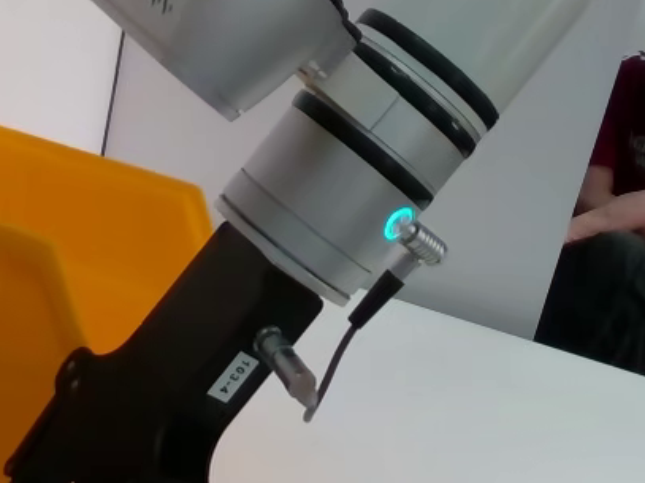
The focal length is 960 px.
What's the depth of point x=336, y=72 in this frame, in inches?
Maybe 11.8 in.
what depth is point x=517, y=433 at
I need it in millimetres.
About 593 mm.
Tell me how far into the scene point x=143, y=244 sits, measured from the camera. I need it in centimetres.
Estimated at 50.3 cm.
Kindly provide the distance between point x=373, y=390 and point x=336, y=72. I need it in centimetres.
Roughly 34.1 cm.
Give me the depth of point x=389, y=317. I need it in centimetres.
Depth: 74.4 cm.
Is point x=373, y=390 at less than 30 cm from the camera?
no
